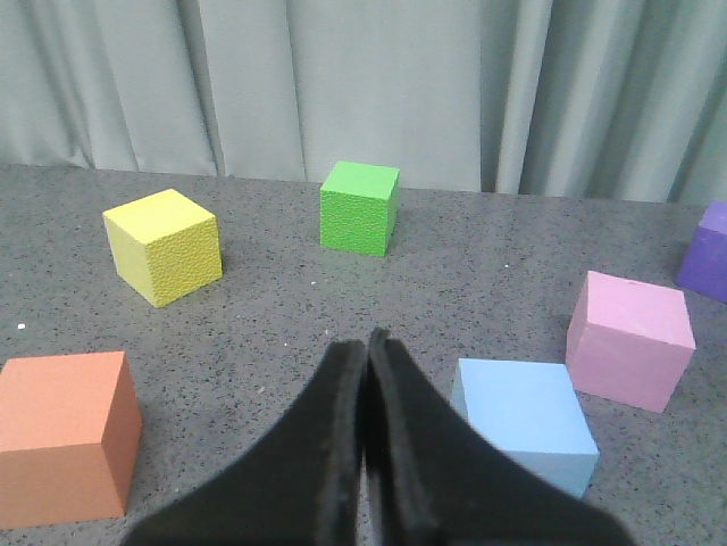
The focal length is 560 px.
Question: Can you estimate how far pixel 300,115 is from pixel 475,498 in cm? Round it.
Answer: Around 56cm, point to point.

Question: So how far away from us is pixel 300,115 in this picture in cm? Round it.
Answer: Looks like 59cm.

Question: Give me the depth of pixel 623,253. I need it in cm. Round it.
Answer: The camera is 53cm from pixel 623,253.

